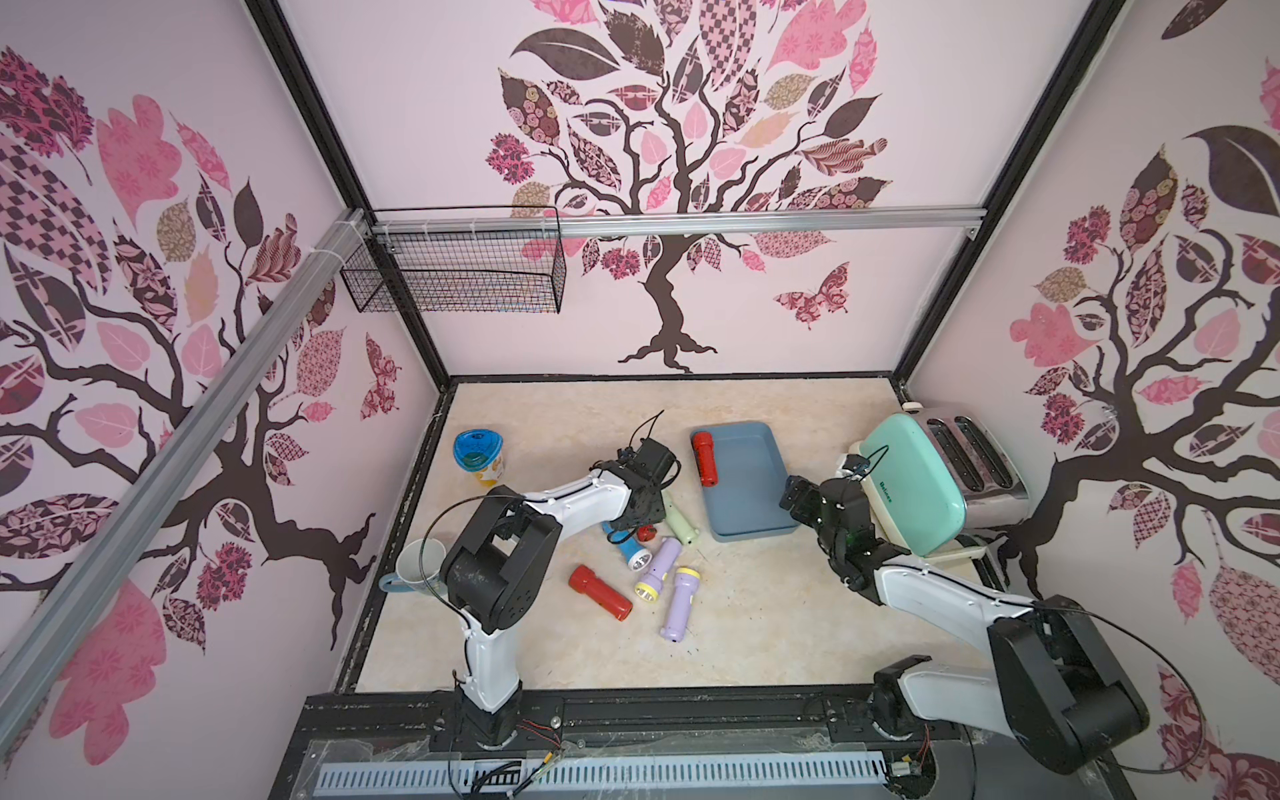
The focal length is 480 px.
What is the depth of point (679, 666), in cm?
81.2
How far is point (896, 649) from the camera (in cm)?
82.4
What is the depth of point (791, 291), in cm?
111.9
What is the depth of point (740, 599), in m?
0.880
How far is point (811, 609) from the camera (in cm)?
86.9
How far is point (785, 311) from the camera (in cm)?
115.3
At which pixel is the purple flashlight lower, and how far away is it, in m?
(689, 579), 0.864 m
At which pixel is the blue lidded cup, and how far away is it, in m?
(479, 452), 0.957 m
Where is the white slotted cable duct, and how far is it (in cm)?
(853, 764), 72.0 cm
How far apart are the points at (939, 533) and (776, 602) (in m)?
0.300
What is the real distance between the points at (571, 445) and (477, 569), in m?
0.597
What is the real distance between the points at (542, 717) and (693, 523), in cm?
42.2
